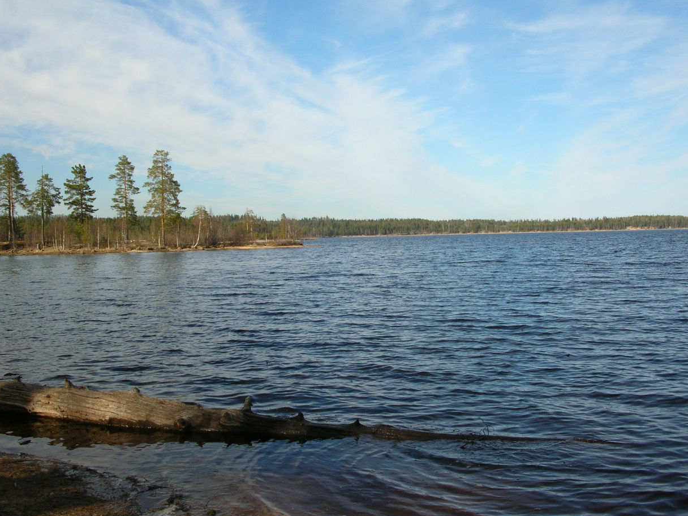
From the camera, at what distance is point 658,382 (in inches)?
465

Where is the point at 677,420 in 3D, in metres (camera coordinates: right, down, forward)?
(6.94, 3.39, 9.54)

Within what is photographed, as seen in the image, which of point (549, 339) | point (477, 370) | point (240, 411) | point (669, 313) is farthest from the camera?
point (669, 313)

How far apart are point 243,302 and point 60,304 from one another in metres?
10.3

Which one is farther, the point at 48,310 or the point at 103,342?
the point at 48,310

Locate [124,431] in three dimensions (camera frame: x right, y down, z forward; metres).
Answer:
(-4.29, 3.41, 9.08)

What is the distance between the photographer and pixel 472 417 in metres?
9.90

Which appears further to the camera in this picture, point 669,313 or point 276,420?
point 669,313

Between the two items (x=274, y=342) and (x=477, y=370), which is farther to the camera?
(x=274, y=342)

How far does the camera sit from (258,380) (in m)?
12.6

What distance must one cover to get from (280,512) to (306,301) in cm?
2110

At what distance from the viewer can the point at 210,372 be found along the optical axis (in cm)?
1337

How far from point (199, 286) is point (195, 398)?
2590cm

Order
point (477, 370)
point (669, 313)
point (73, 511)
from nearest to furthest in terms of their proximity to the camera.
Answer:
point (73, 511)
point (477, 370)
point (669, 313)

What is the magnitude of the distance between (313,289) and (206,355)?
18198mm

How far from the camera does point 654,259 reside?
52801mm

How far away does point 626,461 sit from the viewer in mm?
7893

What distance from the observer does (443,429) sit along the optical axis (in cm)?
936

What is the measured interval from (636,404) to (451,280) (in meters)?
26.5

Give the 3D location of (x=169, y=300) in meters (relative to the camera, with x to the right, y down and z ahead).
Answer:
(-10.66, 2.60, 28.39)

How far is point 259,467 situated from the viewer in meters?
7.79

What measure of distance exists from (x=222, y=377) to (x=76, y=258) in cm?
7138

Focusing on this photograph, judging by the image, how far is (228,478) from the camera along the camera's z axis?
7.32m
